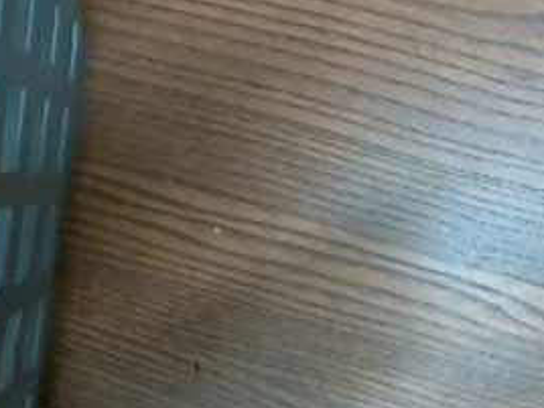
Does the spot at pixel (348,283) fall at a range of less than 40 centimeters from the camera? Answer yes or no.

Yes

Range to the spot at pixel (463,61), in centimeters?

28.4 centimeters

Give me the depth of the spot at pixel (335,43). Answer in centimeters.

29.0 centimeters

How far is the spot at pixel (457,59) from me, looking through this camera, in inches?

11.2 inches

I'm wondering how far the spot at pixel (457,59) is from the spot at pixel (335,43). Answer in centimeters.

5.4 centimeters

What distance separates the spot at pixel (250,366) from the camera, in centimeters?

29.4 centimeters

